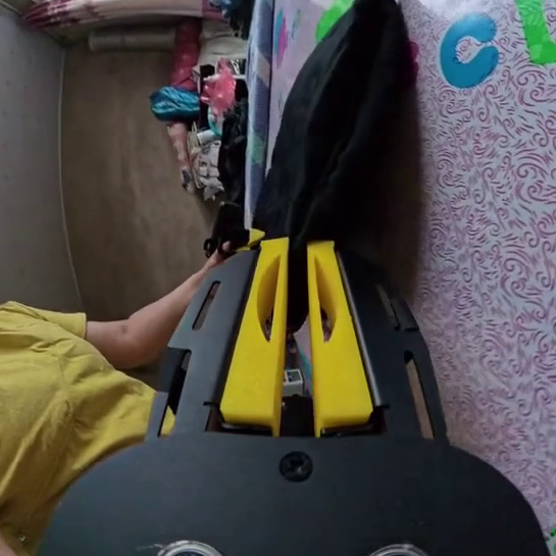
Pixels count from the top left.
Estimate the camera's range to the surface at (x=92, y=110).
A: 681 cm
B: 231 cm
C: 397 cm
B
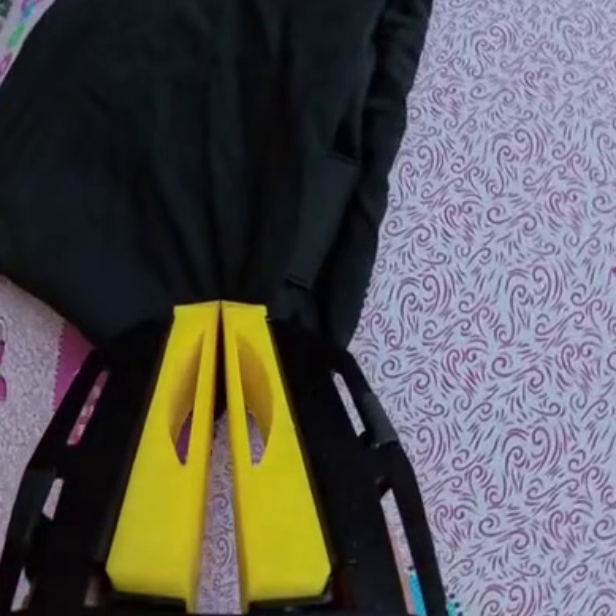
Estimate the camera's range to the surface at (x=49, y=187).
A: 24 cm
B: 42 cm
C: 74 cm
A
